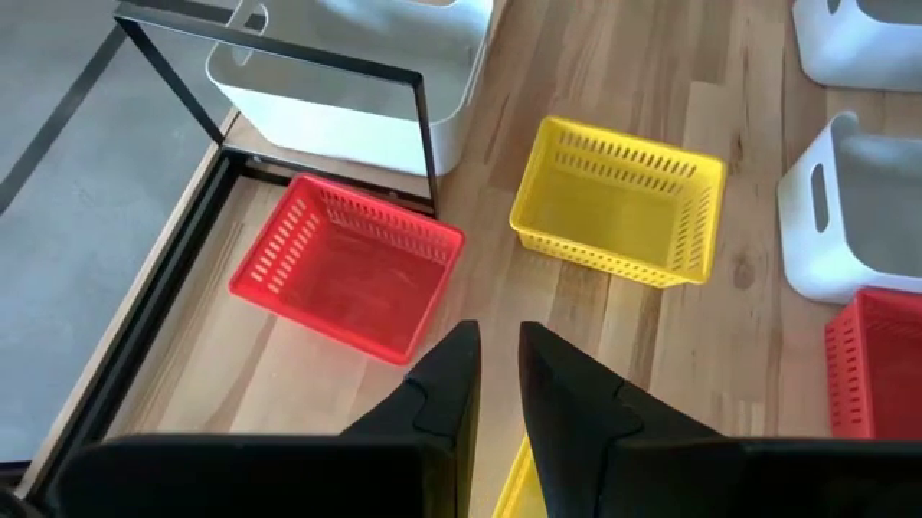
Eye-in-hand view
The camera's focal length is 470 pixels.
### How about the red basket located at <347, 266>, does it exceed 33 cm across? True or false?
false

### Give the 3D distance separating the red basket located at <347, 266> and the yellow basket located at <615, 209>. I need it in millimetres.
247 mm

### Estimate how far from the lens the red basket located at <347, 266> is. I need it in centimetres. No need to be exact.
41 cm

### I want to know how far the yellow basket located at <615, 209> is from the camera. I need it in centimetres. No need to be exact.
42 cm

